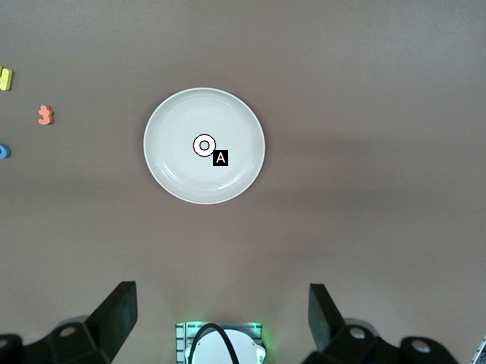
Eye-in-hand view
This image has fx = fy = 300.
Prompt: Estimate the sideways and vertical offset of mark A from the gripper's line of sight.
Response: Left: 5.4 cm; up: 8.3 cm

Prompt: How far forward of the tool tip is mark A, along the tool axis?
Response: 35.0 cm

